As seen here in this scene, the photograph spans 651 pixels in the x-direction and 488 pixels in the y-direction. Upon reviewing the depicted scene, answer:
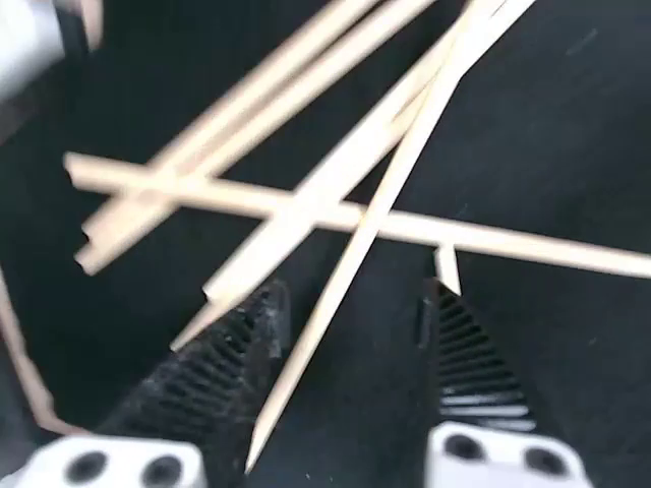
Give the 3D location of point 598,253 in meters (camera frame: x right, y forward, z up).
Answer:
(0.094, 0.156, -0.005)

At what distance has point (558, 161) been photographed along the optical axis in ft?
0.476

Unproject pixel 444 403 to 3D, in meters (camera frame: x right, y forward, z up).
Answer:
(0.023, 0.086, -0.031)

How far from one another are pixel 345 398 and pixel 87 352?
0.304ft

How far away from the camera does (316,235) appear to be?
0.150 meters

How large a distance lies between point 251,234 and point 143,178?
3.7 centimetres

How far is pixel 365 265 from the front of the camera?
154mm

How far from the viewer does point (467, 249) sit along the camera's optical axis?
15.4cm

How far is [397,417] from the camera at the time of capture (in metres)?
0.175

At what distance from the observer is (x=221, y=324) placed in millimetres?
111

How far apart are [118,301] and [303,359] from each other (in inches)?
2.61

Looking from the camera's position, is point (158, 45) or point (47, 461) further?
point (158, 45)

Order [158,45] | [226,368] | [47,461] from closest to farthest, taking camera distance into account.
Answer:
1. [47,461]
2. [226,368]
3. [158,45]

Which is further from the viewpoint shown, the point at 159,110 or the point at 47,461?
the point at 159,110

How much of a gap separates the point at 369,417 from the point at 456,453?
10.4cm

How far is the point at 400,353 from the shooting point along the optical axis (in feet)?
0.544

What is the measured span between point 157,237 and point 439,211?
0.091 m

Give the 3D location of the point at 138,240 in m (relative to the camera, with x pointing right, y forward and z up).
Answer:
(-0.058, 0.149, 0.000)

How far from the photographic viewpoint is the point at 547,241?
0.154 meters

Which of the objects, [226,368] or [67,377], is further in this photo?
[67,377]

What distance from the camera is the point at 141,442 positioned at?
0.076 m

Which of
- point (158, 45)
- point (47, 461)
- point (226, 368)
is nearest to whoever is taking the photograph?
point (47, 461)

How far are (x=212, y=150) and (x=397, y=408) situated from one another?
11.4 cm
